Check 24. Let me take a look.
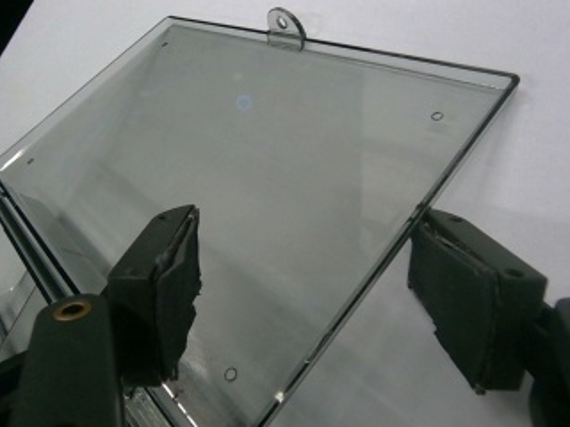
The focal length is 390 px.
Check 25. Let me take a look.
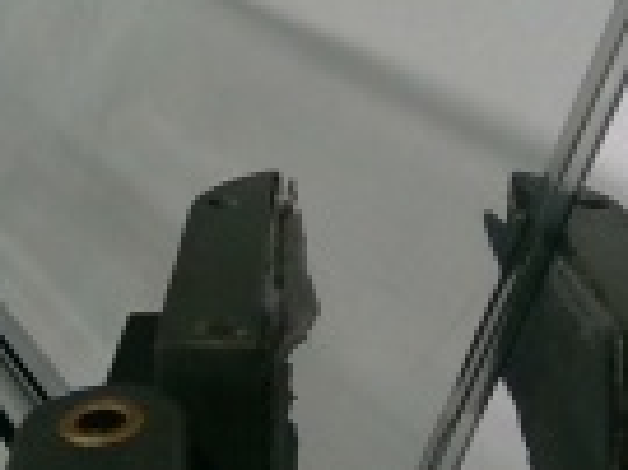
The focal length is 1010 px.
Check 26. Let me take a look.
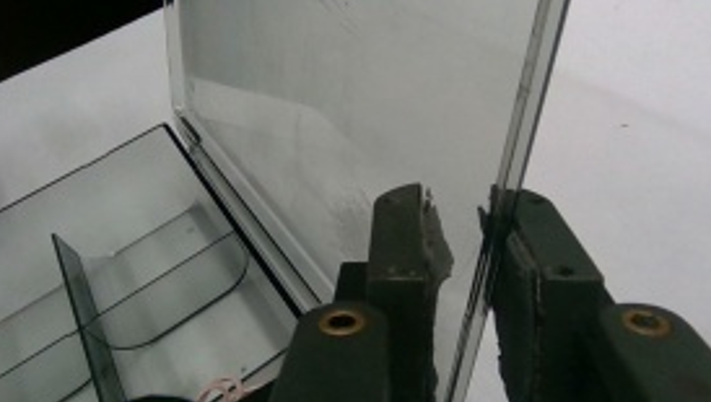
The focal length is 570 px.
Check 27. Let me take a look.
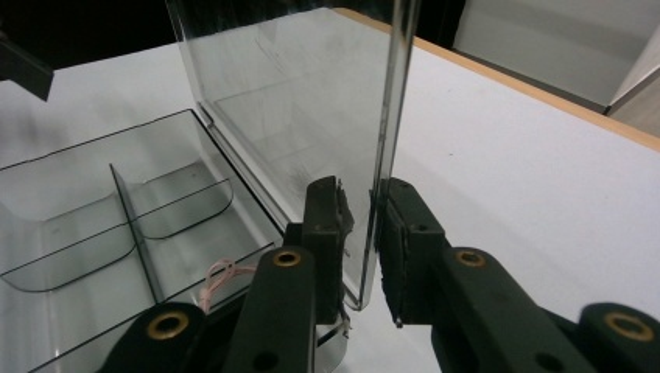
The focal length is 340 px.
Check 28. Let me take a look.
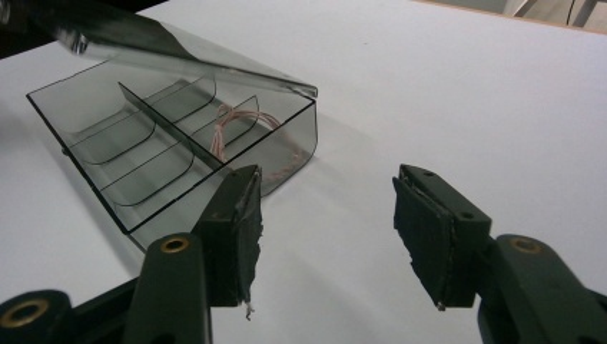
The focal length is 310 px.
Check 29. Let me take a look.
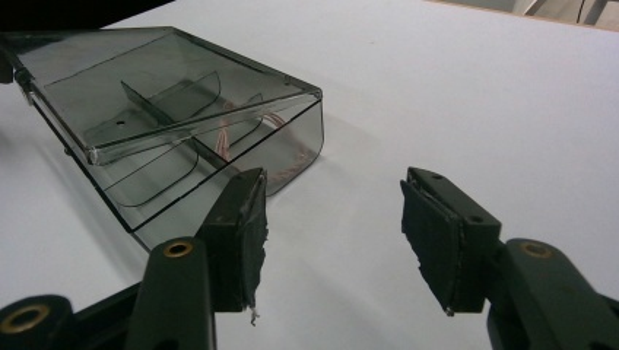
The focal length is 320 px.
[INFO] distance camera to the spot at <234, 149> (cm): 22.9
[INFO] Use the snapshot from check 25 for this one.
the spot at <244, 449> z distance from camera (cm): 7.6
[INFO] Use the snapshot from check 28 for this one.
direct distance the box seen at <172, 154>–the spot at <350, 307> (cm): 16.5
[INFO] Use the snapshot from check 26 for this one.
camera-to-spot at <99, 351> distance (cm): 20.0
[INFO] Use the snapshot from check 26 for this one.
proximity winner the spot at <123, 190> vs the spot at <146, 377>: spot at <146, 377>
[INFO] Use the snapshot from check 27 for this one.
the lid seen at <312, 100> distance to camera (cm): 9.0
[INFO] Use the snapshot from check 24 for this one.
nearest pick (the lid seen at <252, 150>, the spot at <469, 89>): spot at <469, 89>
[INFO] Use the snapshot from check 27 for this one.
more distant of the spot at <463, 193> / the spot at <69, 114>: spot at <69, 114>
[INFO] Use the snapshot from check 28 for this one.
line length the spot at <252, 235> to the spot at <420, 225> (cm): 4.5
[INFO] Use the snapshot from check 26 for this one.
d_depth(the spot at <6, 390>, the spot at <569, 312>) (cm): 14.7
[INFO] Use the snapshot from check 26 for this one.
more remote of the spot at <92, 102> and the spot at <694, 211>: spot at <92, 102>
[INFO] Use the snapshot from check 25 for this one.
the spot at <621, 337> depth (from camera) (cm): 7.3
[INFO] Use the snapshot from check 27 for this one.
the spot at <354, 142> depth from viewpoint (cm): 8.0
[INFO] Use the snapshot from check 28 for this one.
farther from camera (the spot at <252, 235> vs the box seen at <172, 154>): box seen at <172, 154>
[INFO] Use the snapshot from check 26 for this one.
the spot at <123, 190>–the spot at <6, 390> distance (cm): 8.4
